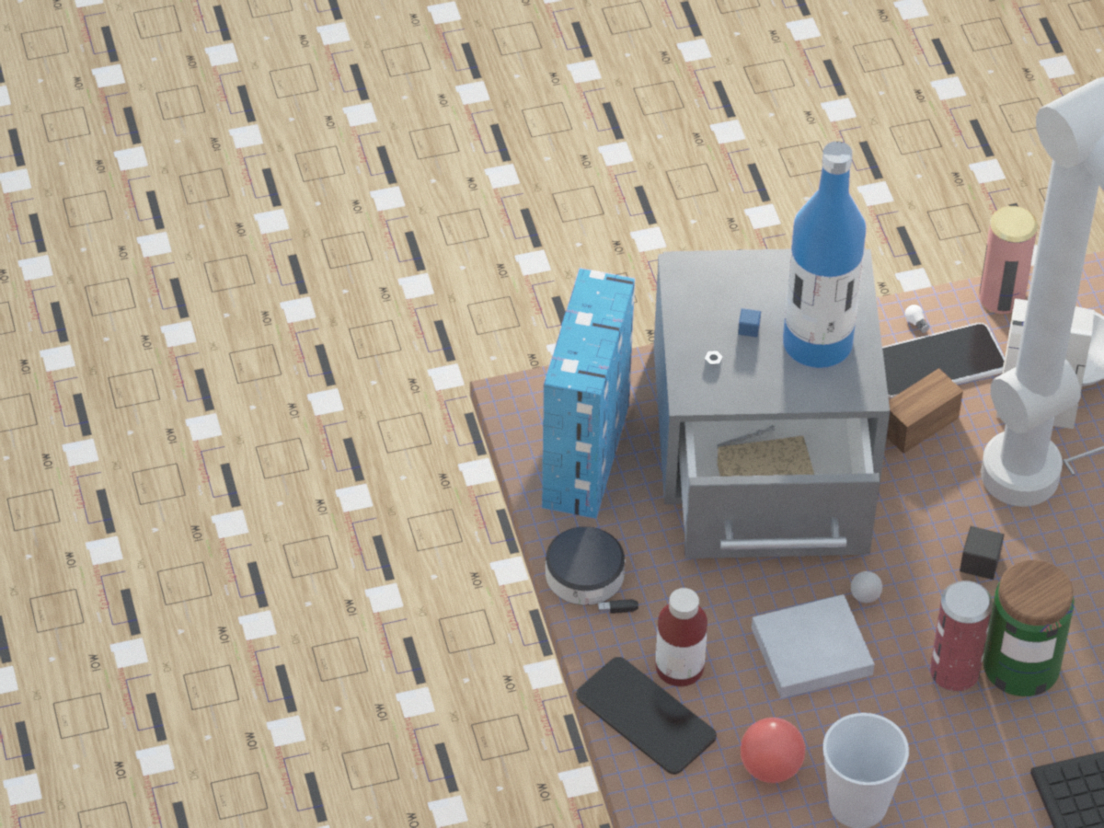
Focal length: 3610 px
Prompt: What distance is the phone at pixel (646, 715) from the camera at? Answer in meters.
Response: Roughly 3.77 metres from the viewpoint.

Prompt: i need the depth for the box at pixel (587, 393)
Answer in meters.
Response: The box at pixel (587, 393) sits about 3.77 metres away.

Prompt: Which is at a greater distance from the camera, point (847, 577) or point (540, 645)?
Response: It would be point (540, 645).

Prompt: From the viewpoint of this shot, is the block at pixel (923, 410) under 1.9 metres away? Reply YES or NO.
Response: NO

